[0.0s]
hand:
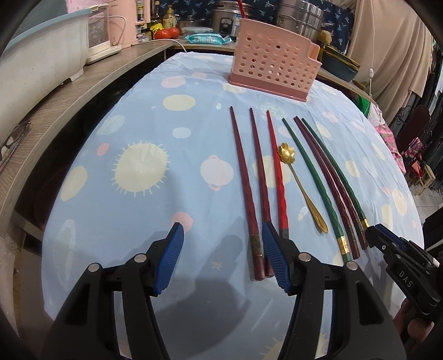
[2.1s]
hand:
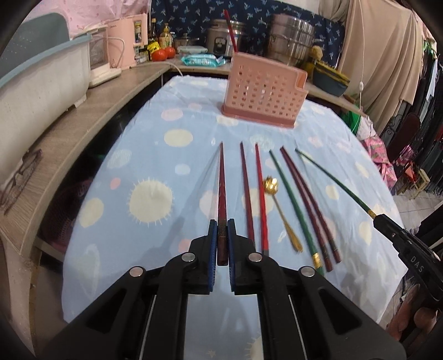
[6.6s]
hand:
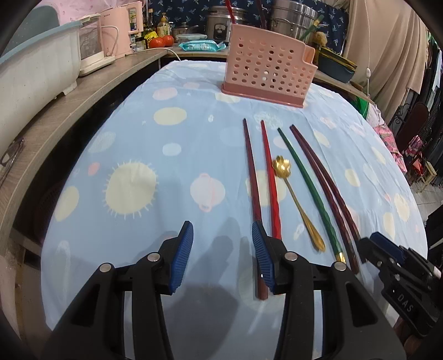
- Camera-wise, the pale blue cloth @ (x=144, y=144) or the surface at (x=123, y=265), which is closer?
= surface at (x=123, y=265)
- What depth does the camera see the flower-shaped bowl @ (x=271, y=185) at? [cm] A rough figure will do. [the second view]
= 24
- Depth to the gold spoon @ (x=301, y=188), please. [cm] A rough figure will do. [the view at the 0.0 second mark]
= 18
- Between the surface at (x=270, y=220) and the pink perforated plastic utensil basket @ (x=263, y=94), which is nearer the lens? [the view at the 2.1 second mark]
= surface at (x=270, y=220)
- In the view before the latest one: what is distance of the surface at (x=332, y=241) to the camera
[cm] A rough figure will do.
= 20
